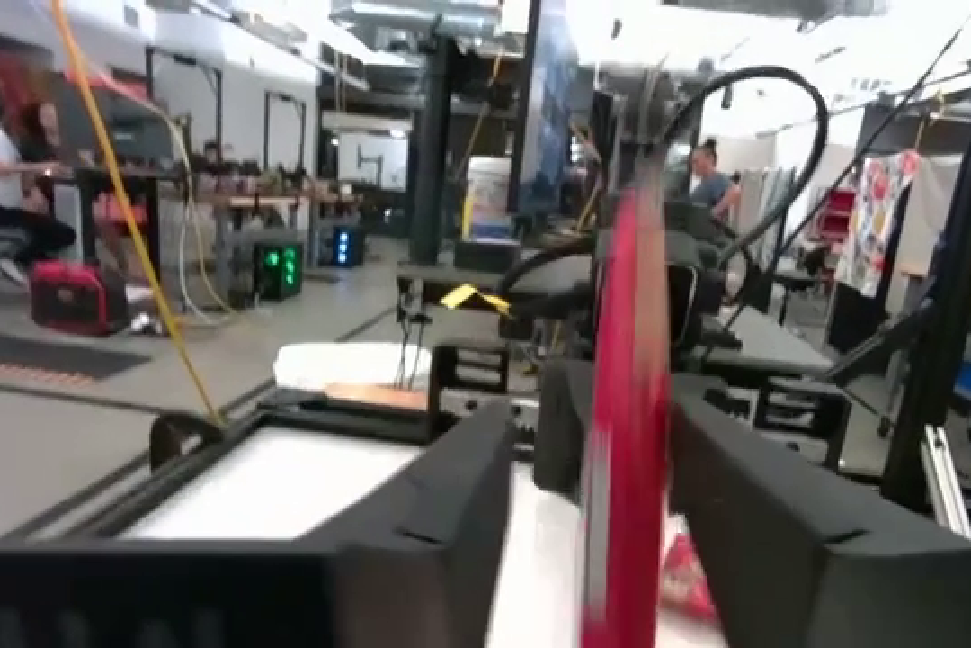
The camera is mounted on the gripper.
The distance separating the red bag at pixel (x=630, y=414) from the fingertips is 0.013 m.
